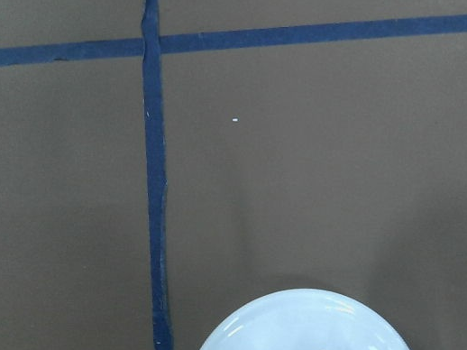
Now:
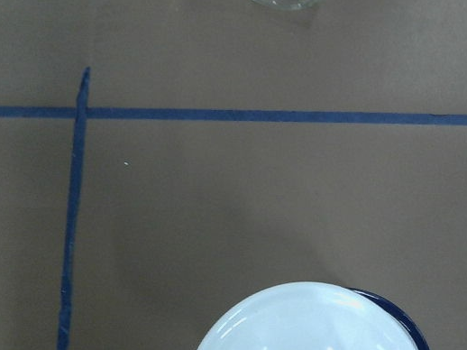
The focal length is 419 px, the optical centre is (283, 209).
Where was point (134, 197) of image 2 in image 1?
[253, 169]
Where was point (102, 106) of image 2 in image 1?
[184, 32]
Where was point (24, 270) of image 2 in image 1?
[84, 308]
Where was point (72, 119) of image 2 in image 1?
[139, 57]
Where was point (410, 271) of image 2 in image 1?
out of view
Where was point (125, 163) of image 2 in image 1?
[232, 118]
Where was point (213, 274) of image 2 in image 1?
[398, 284]
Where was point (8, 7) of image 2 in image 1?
out of view
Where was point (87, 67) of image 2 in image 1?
out of view
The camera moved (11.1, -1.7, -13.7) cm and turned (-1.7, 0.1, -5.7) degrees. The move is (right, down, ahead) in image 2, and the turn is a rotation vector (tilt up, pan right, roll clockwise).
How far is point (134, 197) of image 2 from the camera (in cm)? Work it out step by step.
In image 1: (253, 169)
Lens distortion: small
Without the rotation = (253, 169) rotated by (1.7, -0.1, 5.7) degrees = (257, 154)
Shift in x = 257 - 134 = 123 px
Pixels from centre = 257 - 283 = -26 px
Depth = (focal length * move right - pixels from centre * move ahead) / shift = (419 * 11.1 - (-26) * (-13.7)) / 123 = (4650.9 - 356.2) / 123 = 4294.7 / 123 = 34.9 cm
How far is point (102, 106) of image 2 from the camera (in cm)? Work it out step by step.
In image 1: (184, 32)
Lens distortion: small
Without the rotation = (184, 32) rotated by (1.7, -0.1, 5.7) degrees = (201, 8)
Shift in x = 201 - 102 = 99 px
Pixels from centre = 201 - 283 = -82 px
Depth = (focal length * move right - pixels from centre * move ahead) / shift = (419 * 11.1 - (-82) * (-13.7)) / 99 = (4650.9 - 1123.4) / 99 = 3527.5 / 99 = 35.6 cm
